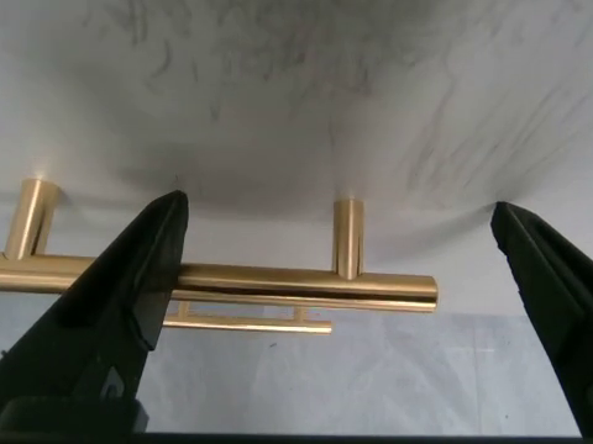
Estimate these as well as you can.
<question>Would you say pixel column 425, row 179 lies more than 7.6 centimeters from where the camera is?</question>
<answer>Yes</answer>
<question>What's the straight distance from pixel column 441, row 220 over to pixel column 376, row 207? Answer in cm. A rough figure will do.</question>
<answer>Straight line: 3 centimeters.</answer>
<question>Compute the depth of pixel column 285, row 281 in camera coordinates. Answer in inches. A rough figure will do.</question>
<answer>Somewhere near 5 inches.</answer>
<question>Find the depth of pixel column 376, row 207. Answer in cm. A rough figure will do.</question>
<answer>Roughly 15 centimeters.</answer>
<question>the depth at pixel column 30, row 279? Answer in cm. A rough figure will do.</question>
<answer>13 centimeters or so.</answer>
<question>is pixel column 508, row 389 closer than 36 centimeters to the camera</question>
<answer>No</answer>
